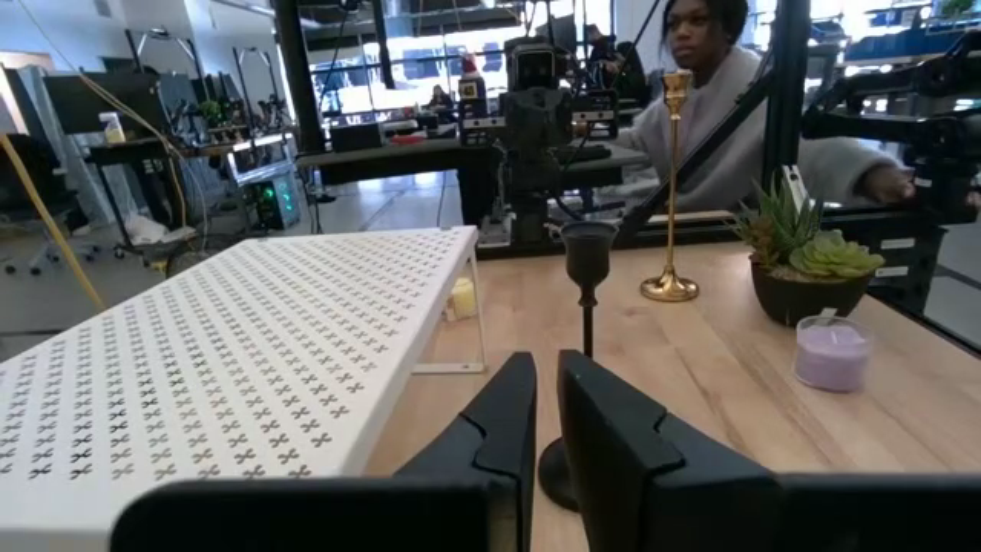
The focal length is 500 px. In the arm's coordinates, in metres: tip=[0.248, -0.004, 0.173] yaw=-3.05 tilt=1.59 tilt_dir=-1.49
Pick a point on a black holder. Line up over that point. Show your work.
Black holder: pixel (587, 235)
Where the gripper would land: (552, 545)
Error right in the picture ≈ 0.038 m
Error up in the picture ≈ 0.159 m
Picture right, in the arm's axes = (cos(yaw), sin(yaw)) = (cos(-3.05), sin(-3.05)) = (-0.996, -0.091)
Picture up, in the arm's axes = (-sin(yaw), cos(yaw)) = (0.091, -0.996)
Move = error right * picture right + error up * picture up = 0.038 * (-0.996, -0.091) + 0.159 * (0.091, -0.996) = (-0.023, -0.162) m
New position = tip + move = (0.248, -0.004) + (-0.023, -0.162) = (0.225, -0.166) m
Length of the move = sqrt((-0.023)^2 + (-0.162)^2) = 0.164 m
Lined up already (within 0.02 m)? 0.164 >= 0.02, so no
